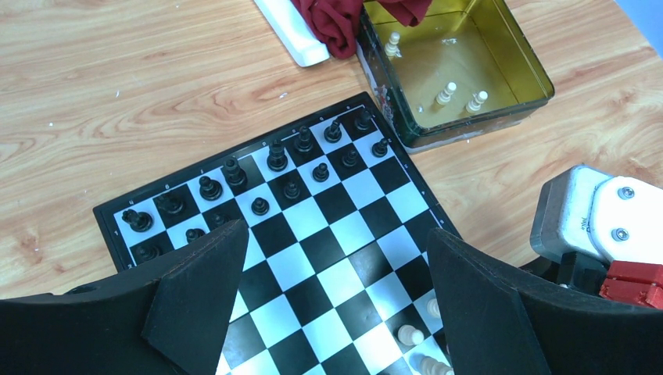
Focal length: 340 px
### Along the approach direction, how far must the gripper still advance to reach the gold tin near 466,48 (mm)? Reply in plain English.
Along the tool axis, the gold tin near 466,48 sits beyond the tool tip by 325 millimeters.

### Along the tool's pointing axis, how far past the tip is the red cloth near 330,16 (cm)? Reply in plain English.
The forward distance from the fingertips along the tool axis to the red cloth near 330,16 is 26.7 centimeters.

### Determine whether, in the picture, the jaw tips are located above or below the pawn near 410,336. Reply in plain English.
The jaw tips appear above the pawn near 410,336 in the picture.

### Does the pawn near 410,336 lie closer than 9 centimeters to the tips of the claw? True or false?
false

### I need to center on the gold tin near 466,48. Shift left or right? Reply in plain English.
The lateral correction needed for the gold tin near 466,48 is to the right.

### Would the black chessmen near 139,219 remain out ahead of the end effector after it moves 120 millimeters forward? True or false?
false

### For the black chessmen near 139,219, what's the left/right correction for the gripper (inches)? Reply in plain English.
Laterally, the black chessmen near 139,219 lies away from the gripper tips by 6.4 inches left.

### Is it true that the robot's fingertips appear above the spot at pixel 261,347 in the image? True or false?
True.

